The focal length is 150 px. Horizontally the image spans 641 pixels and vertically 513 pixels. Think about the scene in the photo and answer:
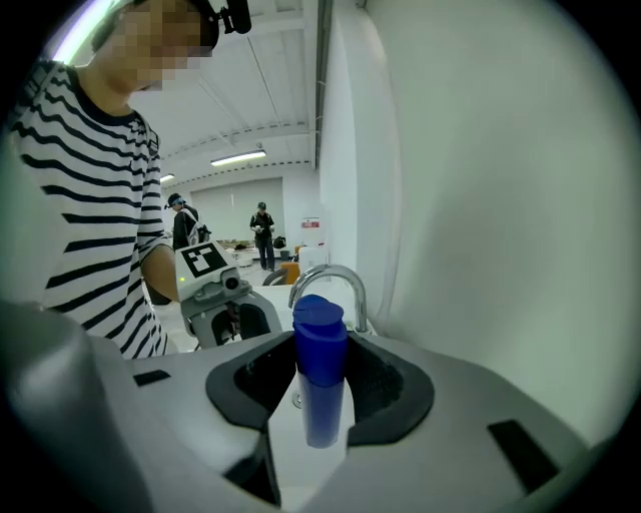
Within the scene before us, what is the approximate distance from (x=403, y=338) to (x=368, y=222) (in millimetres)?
429

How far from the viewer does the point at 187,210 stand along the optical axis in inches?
63.88

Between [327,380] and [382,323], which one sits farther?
[382,323]

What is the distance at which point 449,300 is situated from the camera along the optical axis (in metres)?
0.28

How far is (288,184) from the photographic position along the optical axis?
13.495ft

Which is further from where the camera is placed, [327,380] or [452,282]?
[452,282]

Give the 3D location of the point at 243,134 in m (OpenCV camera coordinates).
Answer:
(-1.398, -2.207, 2.152)

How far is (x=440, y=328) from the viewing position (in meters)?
0.30

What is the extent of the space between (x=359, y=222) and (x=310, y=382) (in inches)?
18.73

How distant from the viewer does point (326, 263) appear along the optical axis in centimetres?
153.2

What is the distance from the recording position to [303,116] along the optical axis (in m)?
1.95

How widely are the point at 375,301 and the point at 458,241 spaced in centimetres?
38.5

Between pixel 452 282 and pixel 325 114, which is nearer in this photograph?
pixel 452 282

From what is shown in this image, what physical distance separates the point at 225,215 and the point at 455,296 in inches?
212.72

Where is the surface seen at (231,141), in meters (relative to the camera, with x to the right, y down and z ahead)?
(-1.622, -2.084, 2.147)

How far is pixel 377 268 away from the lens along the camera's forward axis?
0.54 m

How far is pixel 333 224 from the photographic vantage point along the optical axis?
120.5 centimetres
